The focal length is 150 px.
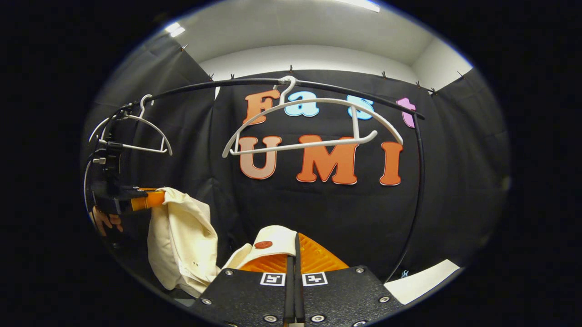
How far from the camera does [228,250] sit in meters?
0.890

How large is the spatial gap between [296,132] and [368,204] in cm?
70.1

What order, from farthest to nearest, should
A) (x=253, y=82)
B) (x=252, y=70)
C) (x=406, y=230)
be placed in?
(x=252, y=70), (x=406, y=230), (x=253, y=82)

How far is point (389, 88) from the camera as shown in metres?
0.871

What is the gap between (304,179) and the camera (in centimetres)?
85.0

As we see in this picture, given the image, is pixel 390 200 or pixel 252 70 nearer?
pixel 390 200

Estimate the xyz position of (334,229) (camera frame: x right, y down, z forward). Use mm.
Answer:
(260, 431, 784)

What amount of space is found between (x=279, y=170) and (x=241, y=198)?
34.8cm

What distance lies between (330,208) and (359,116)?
0.744m

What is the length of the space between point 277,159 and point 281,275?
85.2cm

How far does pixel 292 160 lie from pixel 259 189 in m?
0.297

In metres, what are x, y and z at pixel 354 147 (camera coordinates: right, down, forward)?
(0.400, -0.139, 0.867)

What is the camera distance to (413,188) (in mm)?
738

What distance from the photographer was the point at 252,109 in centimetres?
103.7

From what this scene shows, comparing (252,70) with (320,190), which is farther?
(252,70)

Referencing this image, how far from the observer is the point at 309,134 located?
946 mm

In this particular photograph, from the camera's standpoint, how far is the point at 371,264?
0.699 meters

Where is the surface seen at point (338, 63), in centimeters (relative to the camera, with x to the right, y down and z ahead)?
(45.8, -114.4, 102.4)

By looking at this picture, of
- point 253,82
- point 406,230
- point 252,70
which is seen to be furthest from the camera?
point 252,70

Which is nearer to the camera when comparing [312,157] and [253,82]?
[253,82]

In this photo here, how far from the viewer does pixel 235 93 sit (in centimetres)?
103.6

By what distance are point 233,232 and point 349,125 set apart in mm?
1213

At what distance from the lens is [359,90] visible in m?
0.914
